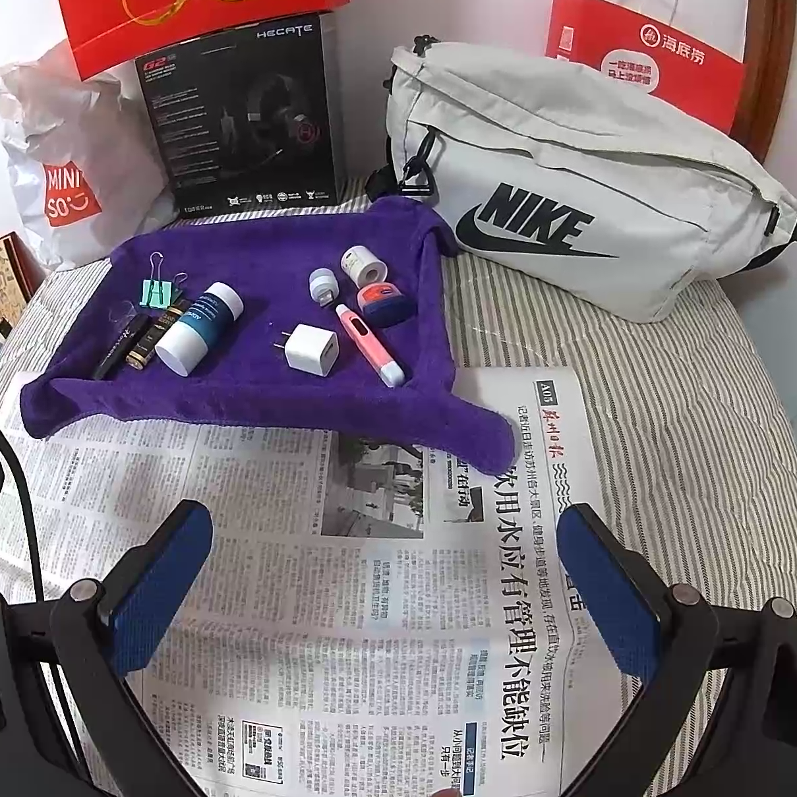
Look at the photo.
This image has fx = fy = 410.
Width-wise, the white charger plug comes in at 3.7 centimeters.
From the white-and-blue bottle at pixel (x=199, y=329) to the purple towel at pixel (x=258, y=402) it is 8.8 centimeters.
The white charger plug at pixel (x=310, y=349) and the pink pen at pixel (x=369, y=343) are 4.2 centimeters apart.
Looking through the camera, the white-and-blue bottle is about 28.5 centimeters away.
